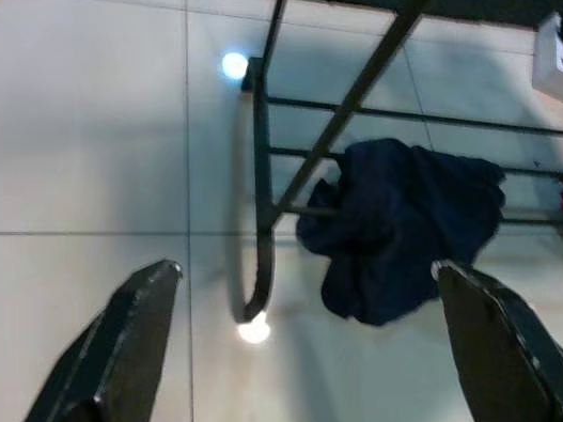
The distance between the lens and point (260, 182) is 63.2 cm.
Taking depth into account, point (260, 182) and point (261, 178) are 0.6 cm apart.
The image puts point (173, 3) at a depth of 82.6 cm.
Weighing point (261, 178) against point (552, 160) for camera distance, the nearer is point (261, 178).
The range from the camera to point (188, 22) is 82.3 cm.
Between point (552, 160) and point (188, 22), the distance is 87.2 cm.
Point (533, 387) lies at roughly 7.2 cm from the camera.
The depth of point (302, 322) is 69.7 cm.
